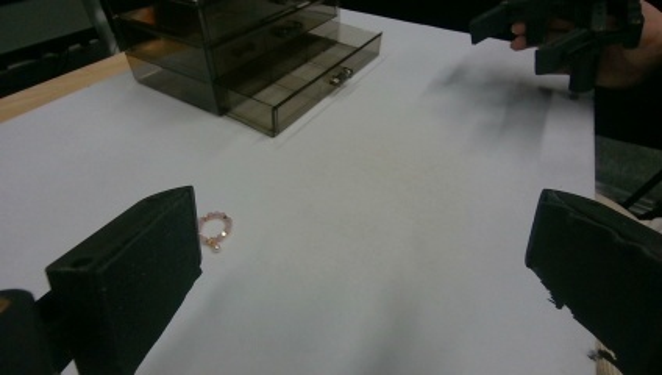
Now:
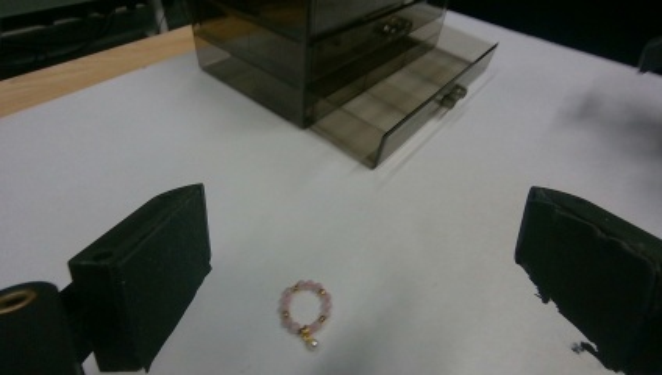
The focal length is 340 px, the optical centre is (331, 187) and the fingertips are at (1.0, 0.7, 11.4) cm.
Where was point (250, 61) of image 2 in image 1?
[176, 70]
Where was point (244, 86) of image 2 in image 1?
[174, 91]
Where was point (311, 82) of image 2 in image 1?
[217, 77]
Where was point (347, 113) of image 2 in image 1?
[255, 100]
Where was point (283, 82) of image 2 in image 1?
[198, 81]
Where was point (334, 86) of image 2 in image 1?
[241, 80]
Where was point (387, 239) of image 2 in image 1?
[279, 181]
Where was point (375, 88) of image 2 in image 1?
[282, 79]
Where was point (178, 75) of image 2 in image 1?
[117, 89]
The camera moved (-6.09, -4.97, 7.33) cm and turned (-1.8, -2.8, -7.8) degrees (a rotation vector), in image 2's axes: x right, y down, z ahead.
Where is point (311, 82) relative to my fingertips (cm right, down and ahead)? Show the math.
In image 1: (217, 77)
Lens distortion: small
With the camera's turn undone = (217, 77) rotated by (1.8, 2.8, 7.8) degrees = (251, 53)
Shift in x = 251 − 311 = -60 px
Pixels from centre = 251 − 331 = -80 px
Depth = (focal length × move right − pixels from centre × move ahead) / shift = (340 × (-6.09) − (-80) × 7.33) / (-60) = (-2070.6 − (-586.4)) / (-60) = -1484.2 / (-60) = 24.7 cm
Right of the camera = (x − centre x) × depth / focal length = (311 − 331) × 24.7 / 340 = -1.5 cm
Down from the camera = (y − centre y) × depth / focal length = (82 − 187) × 24.7 / 340 = -7.6 cm
From the fingertips = (right, down, depth) − fingertips = (-1.5, -7.6, 24.7) − (1.0, 0.7, 11.4) = (-2.5, -8.3, 13.3) cm
Between the fingers? no
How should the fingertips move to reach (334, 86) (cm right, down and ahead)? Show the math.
In image 1: (241, 80)
Lens distortion: small
With the camera's turn undone = (241, 80) rotated by (1.8, 2.8, 7.8) degrees = (274, 59)
Shift in x = 274 − 334 = -60 px
Pixels from centre = 274 − 331 = -57 px
Depth = (focal length × move right − pixels from centre × move ahead) / shift = (340 × (-6.09) − (-57) × 7.33) / (-60) = (-2070.6 − (-417.81)) / (-60) = -1652.79 / (-60) = 27.5 cm
Right of the camera = (x − centre x) × depth / focal length = (334 − 331) × 27.5 / 340 = 0.2 cm
Down from the camera = (y − centre y) × depth / focal length = (86 − 187) × 27.5 / 340 = -8.2 cm
From the fingertips = (right, down, depth) − fingertips = (0.2, -8.2, 27.5) − (1.0, 0.7, 11.4) = (-0.8, -8.9, 16.1) cm
Between the fingers? no
